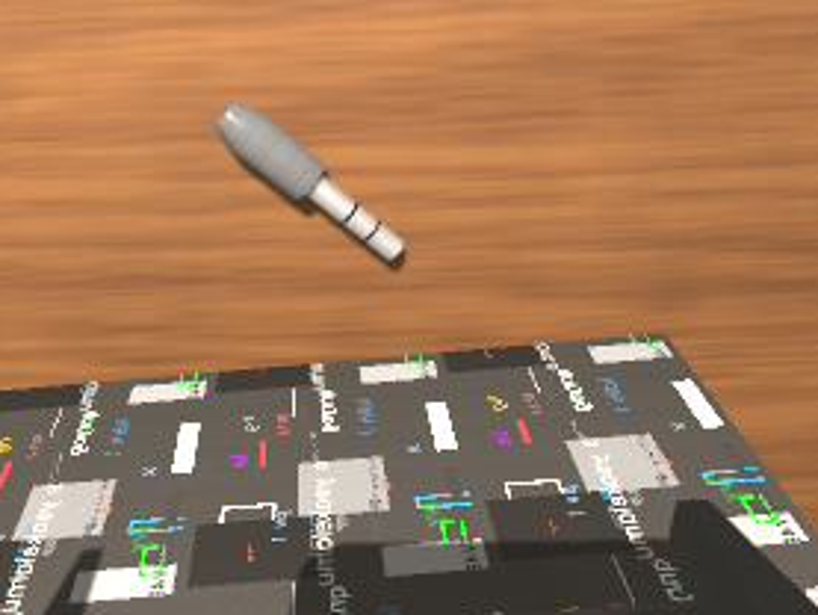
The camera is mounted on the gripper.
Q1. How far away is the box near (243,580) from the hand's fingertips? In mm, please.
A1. 57 millimetres

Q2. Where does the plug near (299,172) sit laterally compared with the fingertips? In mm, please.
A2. 4 millimetres to the left

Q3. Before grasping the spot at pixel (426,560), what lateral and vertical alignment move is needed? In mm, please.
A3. 22 millimetres to the right, 42 millimetres down

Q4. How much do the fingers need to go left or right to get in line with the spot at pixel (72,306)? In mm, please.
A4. 66 millimetres to the left

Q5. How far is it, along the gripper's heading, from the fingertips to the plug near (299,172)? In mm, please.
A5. 92 millimetres

